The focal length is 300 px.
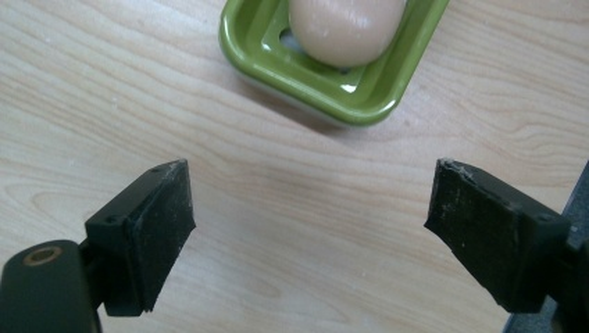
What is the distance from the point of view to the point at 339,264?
0.618 ft

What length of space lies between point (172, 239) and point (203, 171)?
0.334ft

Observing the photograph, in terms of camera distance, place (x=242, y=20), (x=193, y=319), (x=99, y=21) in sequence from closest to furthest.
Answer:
(x=242, y=20) < (x=99, y=21) < (x=193, y=319)

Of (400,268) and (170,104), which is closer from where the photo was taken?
(170,104)

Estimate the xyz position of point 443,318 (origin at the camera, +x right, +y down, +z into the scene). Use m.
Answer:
(0.097, 0.099, 0.195)

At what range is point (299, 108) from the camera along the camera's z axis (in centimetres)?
17.6

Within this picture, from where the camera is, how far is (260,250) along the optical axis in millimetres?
185

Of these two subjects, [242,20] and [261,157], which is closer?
[242,20]

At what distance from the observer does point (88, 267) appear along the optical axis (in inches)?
2.39

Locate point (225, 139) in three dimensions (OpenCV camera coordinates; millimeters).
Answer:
(-40, -16, 176)

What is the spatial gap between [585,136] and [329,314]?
0.641 feet

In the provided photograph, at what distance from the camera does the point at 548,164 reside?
189 mm

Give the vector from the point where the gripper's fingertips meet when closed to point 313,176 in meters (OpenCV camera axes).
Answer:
(0.003, 0.000, 0.070)

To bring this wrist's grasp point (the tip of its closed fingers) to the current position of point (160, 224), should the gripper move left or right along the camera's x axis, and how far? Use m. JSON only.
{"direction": "left", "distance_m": 0.041}

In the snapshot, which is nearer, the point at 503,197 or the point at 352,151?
the point at 503,197

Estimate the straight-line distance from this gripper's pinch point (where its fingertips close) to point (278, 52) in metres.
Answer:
0.073

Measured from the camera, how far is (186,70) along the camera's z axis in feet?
0.544

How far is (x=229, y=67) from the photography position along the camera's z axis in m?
0.168

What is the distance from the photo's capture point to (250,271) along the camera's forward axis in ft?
0.610

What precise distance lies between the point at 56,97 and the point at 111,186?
0.185 feet

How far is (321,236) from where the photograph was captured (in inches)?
7.33

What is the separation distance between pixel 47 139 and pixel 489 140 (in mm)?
259

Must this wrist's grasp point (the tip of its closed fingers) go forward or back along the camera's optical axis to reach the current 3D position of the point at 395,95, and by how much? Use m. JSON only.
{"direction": "forward", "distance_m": 0.030}

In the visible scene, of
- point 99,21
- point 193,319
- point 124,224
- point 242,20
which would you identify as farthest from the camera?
point 193,319

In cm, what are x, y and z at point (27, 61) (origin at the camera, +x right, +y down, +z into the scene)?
(-14.5, -5.7, 16.3)

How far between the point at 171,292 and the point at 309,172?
112 millimetres

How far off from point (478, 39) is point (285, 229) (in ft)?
0.534
